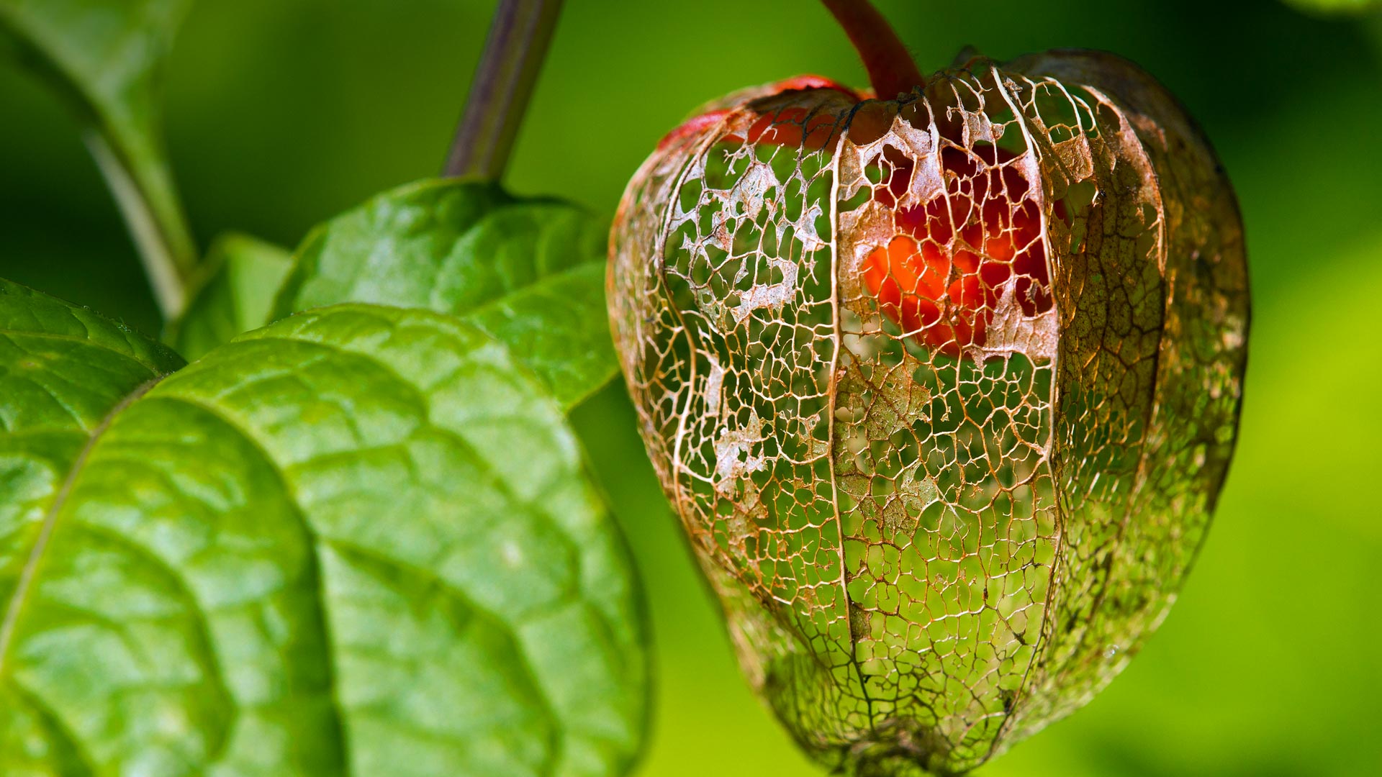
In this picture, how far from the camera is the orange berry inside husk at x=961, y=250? Approximately 8.9 centimetres.
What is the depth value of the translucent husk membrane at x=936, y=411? Approximately 9.8 centimetres.
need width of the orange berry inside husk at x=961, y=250 Approximately 1.3 centimetres.
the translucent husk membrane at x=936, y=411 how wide Approximately 4.0 centimetres.
